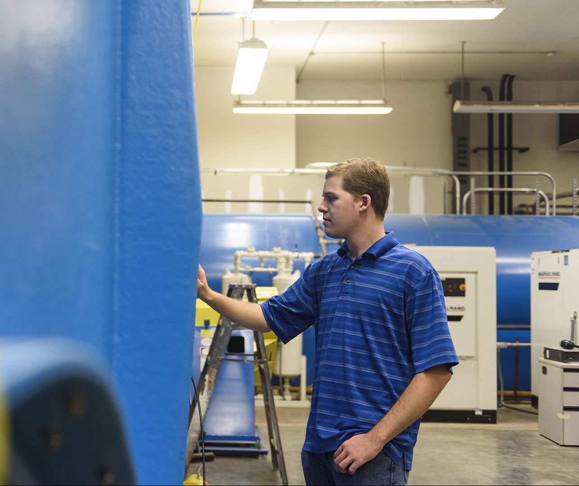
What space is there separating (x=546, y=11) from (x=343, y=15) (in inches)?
173

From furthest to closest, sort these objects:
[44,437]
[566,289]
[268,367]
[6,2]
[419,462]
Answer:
[566,289]
[419,462]
[268,367]
[6,2]
[44,437]

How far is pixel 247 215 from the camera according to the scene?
7805 millimetres

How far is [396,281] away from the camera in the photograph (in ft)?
5.95

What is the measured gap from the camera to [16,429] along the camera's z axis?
203 millimetres

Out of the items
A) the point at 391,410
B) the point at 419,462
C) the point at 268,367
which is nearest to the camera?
the point at 391,410

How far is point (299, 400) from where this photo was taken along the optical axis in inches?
269

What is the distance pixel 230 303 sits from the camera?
6.65 feet

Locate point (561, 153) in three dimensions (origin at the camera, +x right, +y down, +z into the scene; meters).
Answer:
(5.27, -1.73, 12.04)

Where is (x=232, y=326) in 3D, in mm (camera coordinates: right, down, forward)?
(-371, 543, 4043)

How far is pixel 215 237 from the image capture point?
7.49 meters

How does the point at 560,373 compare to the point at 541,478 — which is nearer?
the point at 541,478

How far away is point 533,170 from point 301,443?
897 cm

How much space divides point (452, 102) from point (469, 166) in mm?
1339

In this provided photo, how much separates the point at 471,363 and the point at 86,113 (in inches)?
246

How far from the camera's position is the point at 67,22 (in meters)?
0.73

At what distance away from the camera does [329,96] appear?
1231 cm

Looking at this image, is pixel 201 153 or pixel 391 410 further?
pixel 201 153

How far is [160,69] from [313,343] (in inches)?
256

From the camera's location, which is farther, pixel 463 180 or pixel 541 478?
pixel 463 180

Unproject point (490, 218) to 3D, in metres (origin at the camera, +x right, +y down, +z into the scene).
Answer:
(2.60, -0.31, 8.02)

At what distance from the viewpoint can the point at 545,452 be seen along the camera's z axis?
5.25m

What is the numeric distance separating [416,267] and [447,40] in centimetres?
900
